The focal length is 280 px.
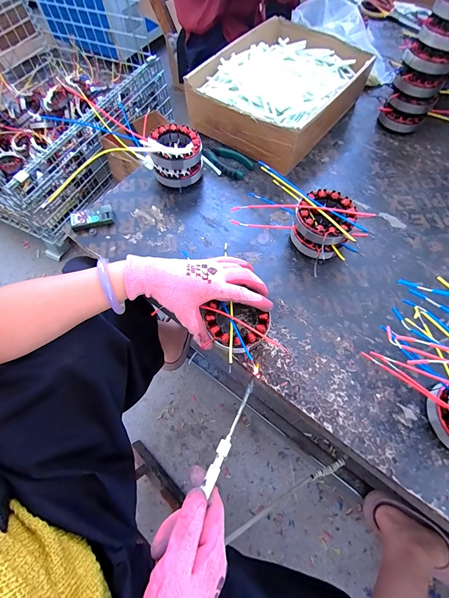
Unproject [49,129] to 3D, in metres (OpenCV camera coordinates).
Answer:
(-0.628, -0.611, 1.010)

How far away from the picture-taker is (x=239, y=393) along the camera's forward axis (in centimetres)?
73.8

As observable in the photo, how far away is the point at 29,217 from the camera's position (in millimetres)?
969

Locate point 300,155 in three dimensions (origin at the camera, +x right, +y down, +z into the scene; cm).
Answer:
(13.9, -26.5, 51.8)

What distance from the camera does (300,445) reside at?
681 millimetres

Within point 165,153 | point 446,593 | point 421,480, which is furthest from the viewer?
point 446,593

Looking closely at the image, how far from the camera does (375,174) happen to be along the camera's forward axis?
53.1 cm

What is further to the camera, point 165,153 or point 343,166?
point 343,166

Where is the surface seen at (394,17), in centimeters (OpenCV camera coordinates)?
(47.7, -79.2, 79.0)

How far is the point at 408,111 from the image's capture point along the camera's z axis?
555 millimetres

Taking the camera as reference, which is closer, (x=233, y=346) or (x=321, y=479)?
(x=233, y=346)

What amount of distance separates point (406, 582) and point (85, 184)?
1307mm

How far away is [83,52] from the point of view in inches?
47.10

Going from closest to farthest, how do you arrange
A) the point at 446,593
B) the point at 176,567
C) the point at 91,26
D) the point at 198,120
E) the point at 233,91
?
the point at 176,567 → the point at 233,91 → the point at 198,120 → the point at 446,593 → the point at 91,26

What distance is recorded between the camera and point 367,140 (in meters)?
0.572

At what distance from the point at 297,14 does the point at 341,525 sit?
119.4cm

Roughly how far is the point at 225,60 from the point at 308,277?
0.441 metres

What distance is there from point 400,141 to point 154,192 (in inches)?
20.10

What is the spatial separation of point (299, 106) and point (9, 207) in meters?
1.038

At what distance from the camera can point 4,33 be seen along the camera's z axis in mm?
1180

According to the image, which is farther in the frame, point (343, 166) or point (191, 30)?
point (191, 30)

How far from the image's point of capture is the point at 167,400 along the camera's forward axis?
0.881m

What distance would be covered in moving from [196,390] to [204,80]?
793mm
